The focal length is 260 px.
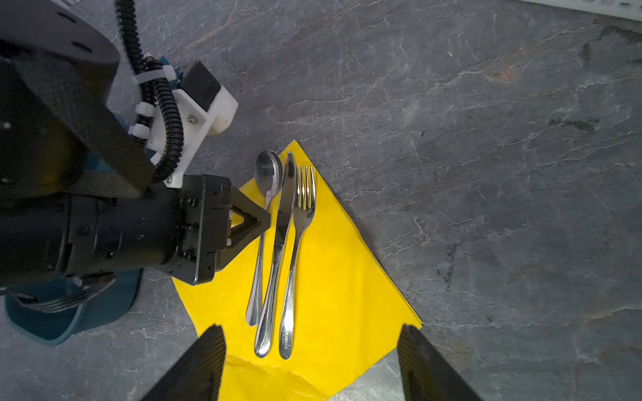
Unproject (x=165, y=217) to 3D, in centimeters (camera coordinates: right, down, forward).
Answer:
(-10.2, 1.0, 16.7)

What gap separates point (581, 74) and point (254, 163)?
293 millimetres

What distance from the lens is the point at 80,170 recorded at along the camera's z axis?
111 millimetres

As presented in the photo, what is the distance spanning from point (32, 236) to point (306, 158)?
0.665 ft

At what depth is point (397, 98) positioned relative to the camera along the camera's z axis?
0.818ft

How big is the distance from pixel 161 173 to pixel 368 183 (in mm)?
167

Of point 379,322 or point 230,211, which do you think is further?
point 379,322

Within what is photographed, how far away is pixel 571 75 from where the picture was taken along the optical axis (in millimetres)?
206

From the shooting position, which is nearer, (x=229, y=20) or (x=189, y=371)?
(x=189, y=371)

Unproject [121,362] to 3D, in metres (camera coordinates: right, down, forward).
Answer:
(-0.238, 0.180, 0.305)

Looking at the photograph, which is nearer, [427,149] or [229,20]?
[427,149]

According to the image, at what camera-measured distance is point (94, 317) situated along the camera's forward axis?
0.268 metres

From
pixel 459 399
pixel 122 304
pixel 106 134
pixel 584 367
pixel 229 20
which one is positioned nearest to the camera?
pixel 459 399

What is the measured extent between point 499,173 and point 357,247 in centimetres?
12.5

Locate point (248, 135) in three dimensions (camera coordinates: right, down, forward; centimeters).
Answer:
(-8.6, -7.3, 30.2)

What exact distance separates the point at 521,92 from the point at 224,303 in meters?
0.325

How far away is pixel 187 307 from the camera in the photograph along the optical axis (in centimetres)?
28.3

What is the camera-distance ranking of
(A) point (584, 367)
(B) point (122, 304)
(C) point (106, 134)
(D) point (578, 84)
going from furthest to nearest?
(B) point (122, 304) → (D) point (578, 84) → (A) point (584, 367) → (C) point (106, 134)

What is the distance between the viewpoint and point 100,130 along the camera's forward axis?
0.303 feet

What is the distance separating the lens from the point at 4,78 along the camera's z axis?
0.243 feet

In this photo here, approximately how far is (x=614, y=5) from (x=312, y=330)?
323 millimetres

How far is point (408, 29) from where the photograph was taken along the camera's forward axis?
258 millimetres

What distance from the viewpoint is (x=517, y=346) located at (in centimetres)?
18.8
